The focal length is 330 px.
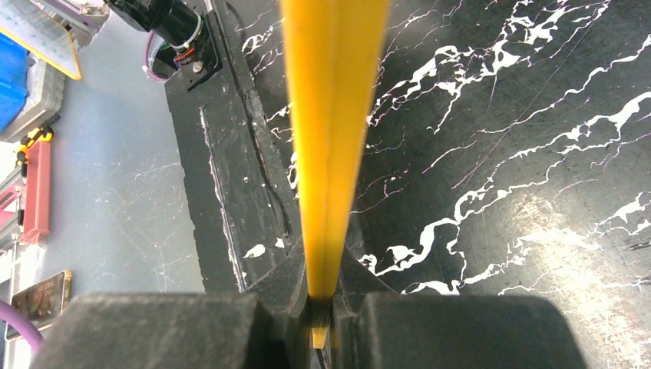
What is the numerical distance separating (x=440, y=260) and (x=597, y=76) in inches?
7.52

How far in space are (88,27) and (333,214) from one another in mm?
902

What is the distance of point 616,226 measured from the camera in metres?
0.231

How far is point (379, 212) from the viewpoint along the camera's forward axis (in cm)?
31.6

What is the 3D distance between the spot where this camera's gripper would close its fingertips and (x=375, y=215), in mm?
175

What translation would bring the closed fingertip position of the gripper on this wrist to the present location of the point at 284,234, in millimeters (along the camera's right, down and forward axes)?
(-44, 32, 215)

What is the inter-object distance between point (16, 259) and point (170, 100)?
46.8 centimetres

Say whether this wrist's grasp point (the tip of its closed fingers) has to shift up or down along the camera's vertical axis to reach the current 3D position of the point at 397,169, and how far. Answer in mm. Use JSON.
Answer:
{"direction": "up", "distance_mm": 37}

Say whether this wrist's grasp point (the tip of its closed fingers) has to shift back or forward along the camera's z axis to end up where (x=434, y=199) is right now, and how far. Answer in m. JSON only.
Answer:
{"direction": "forward", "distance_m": 0.146}

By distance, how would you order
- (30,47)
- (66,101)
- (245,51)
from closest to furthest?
(245,51) → (30,47) → (66,101)

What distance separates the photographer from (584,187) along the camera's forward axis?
24.6 cm

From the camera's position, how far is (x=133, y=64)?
1.968ft

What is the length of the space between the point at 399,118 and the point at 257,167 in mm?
177

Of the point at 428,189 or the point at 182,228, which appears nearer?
the point at 428,189

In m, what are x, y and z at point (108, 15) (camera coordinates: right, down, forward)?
(-0.468, -0.370, 0.708)

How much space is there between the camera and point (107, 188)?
1.787 feet

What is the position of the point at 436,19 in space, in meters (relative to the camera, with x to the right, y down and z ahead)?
(0.113, -0.171, 0.337)

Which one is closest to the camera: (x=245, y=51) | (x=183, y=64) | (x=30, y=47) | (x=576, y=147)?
(x=576, y=147)

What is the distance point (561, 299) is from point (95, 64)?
33.30 inches

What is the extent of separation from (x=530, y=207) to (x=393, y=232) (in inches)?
4.41

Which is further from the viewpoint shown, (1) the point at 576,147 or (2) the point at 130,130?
(2) the point at 130,130

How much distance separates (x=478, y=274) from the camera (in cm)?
26.4

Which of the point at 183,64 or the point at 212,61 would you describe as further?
the point at 183,64

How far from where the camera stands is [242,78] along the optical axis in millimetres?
454

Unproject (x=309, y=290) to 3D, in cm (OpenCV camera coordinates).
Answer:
(-0.4, 2.6, 8.4)

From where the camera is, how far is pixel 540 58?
0.281 m

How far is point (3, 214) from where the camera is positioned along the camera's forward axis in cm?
67.0
